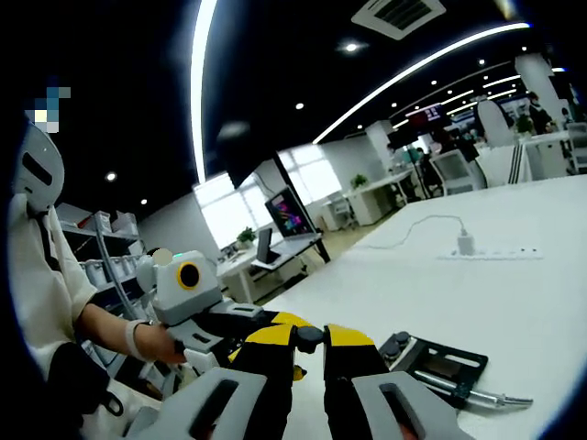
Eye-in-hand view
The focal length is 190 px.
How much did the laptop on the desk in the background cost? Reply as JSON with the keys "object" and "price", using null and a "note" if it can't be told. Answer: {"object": "laptop", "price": null, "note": "The price can't be told from the photo."}
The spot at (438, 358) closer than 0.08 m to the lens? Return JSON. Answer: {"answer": false}
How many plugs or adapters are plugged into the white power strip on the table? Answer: One
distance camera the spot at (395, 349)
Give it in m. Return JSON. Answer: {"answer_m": 0.19}
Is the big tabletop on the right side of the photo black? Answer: No, the tabletop is white.
